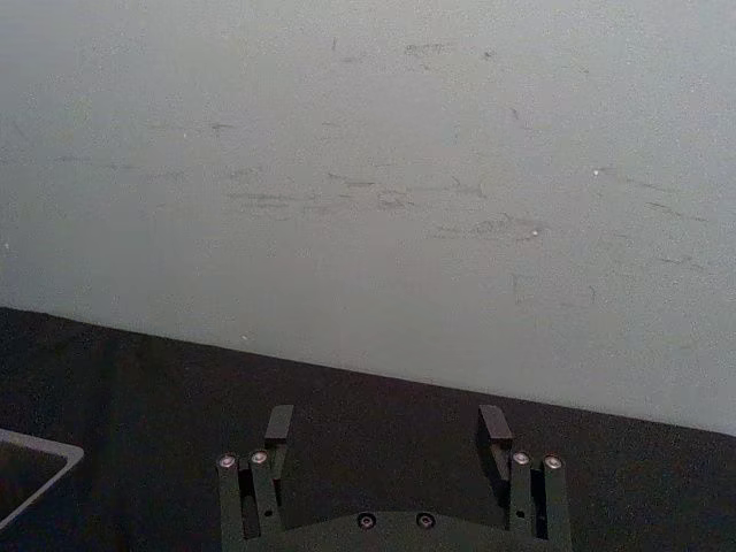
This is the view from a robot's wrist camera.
For this image, determine the depth of pixel <382, 16>. Tell me briefly.
Its depth is about 13.4 in.

Could you estimate how far pixel <159, 501> is from the camera? Tell me briefly.
Looks like 11.3 in.

Distance of pixel <82, 315> from the lens? Tell me briefly.
About 20.0 in from the camera.

What's the camera depth reading for pixel <441, 301>? Tell me briefly.
Pixel <441, 301> sits about 16.0 in away.

Less than 19 in between the lens and pixel <558, 140>?
Yes

Pixel <558, 140> to pixel <572, 225>, how far? Tell me briefly.
I'd say 2.7 in.

